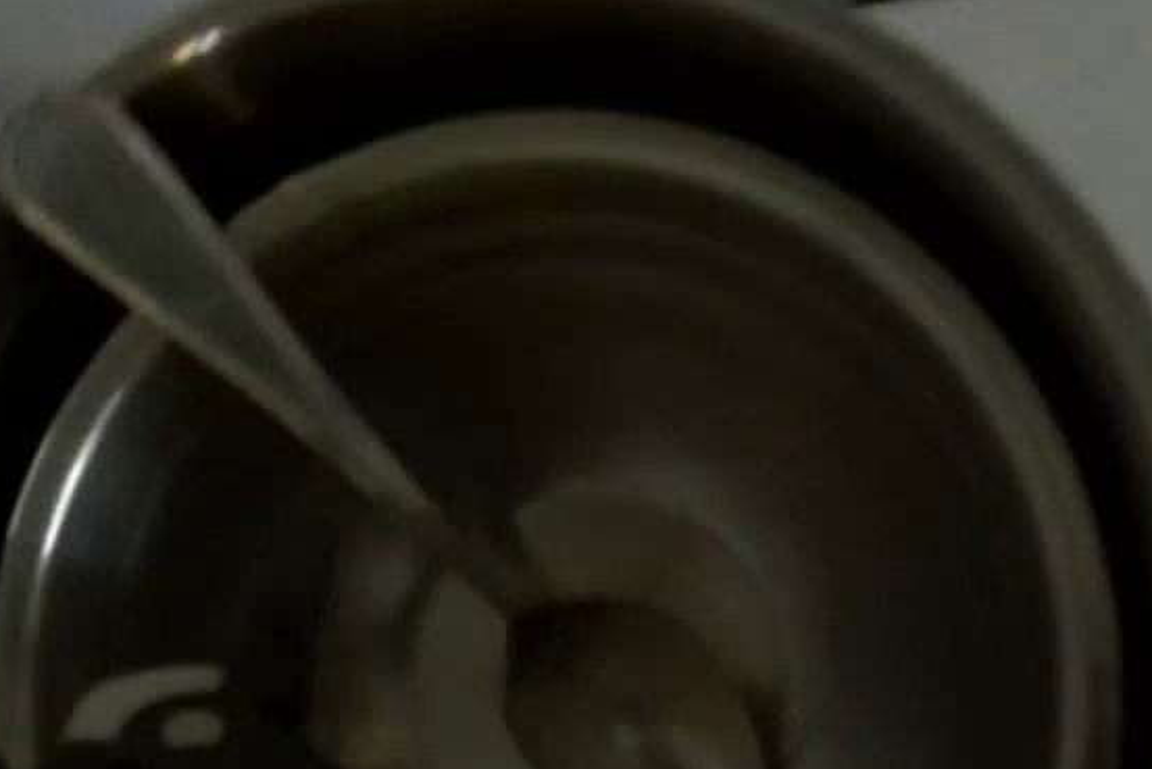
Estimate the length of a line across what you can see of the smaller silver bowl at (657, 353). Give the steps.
Actual span ≈ 17.0 cm
Edges: (78, 382), (1115, 623)
Apparent span = √((1115 − 78)² + (623 − 382)²) = 1065 px
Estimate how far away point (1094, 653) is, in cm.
21.6
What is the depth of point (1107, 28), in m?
0.348
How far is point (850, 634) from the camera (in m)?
0.281
